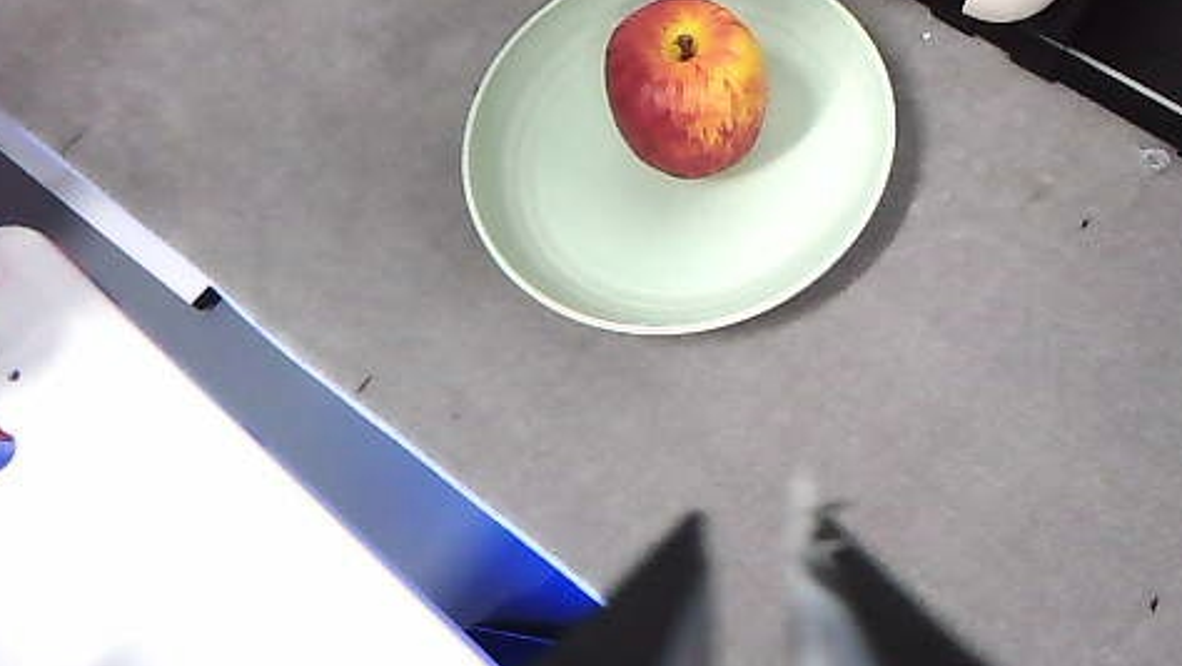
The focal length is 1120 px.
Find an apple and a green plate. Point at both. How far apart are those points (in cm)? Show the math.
Apple: pixel (687, 76), depth ~ 47.2 cm
Green plate: pixel (622, 245), depth ~ 51.6 cm
Difference across the image ~ 7.6 cm
Depth difference = 51.6 - 47.2 = 4.4 cm
Total distance = sqrt(difference across the image**2 + depth difference**2) = sqrt(7.6**2 + 4.4**2) = 8.8 cm
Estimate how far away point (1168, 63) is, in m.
0.52
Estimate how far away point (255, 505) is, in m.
0.49
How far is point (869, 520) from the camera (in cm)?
46.2
